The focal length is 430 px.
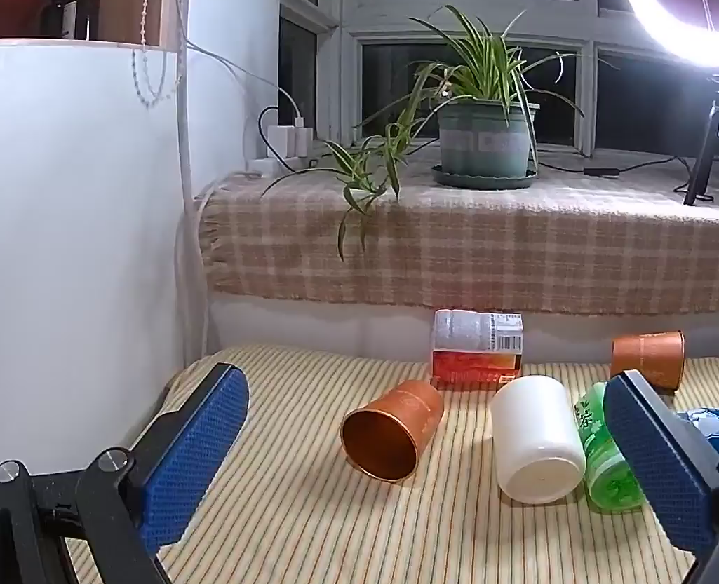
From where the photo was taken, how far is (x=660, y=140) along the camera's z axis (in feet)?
3.234

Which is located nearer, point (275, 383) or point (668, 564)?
point (668, 564)

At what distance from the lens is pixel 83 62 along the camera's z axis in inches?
12.61

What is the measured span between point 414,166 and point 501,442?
495 mm

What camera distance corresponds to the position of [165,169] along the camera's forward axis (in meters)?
0.490

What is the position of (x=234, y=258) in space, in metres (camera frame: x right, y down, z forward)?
(-0.164, -0.041, 0.550)

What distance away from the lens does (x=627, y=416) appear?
8.5cm

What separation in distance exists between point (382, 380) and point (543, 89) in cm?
98.6

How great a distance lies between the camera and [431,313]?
20.46 inches

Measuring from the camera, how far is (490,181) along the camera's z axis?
0.515 meters

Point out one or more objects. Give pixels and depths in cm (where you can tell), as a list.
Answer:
- tripod [717,118]: 40.5 cm
- green cup [607,454]: 27.1 cm
- checked cloth [519,254]: 46.6 cm
- potted plant [484,142]: 51.6 cm
- copper cup [393,430]
- white cup [536,440]: 28.7 cm

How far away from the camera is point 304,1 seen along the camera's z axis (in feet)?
2.656

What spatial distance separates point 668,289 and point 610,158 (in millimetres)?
749

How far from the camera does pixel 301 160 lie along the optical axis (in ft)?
2.346

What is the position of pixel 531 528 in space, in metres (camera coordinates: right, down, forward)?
(0.124, 0.188, 0.280)

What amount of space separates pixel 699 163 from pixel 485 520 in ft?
1.699

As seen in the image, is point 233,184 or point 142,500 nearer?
point 142,500

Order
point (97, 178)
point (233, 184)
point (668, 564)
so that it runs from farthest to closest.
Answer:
point (233, 184), point (97, 178), point (668, 564)
